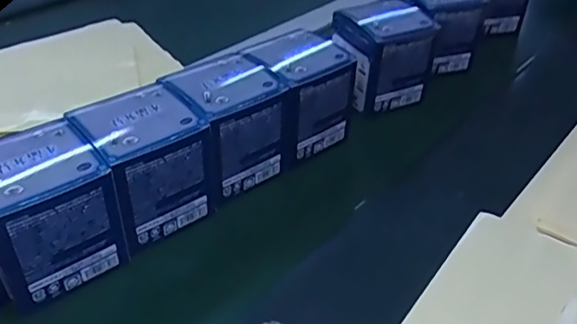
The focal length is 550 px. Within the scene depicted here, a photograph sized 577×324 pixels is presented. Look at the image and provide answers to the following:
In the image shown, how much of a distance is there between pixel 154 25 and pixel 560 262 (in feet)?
5.00

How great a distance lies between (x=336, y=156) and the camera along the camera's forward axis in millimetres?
561

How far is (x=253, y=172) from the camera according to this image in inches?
18.80

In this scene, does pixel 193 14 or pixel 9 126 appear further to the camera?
pixel 193 14

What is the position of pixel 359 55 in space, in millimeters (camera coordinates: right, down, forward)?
(71, -106, 547)

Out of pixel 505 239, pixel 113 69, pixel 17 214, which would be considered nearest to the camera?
pixel 17 214

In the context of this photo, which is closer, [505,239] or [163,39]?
[505,239]

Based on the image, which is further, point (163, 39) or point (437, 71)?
point (163, 39)

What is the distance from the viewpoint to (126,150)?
0.38 m

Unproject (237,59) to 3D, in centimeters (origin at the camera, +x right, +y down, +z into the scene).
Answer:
(-4.5, -9.1, 48.4)

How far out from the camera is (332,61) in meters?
0.49

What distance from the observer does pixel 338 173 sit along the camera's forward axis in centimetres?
57.2

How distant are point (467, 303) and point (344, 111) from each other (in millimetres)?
203

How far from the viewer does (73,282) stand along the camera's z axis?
0.39 m

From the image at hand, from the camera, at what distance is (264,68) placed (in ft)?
1.57

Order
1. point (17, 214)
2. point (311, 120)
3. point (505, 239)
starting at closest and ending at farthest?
point (17, 214), point (505, 239), point (311, 120)

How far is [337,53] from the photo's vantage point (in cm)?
49.3

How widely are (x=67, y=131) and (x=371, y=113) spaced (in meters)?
0.31

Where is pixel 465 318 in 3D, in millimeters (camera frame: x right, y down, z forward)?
(145, 128, 447)

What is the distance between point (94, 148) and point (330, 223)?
0.28 metres

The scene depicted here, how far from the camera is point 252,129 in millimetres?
449

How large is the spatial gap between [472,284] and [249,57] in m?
0.27

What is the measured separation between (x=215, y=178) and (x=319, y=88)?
0.391 feet
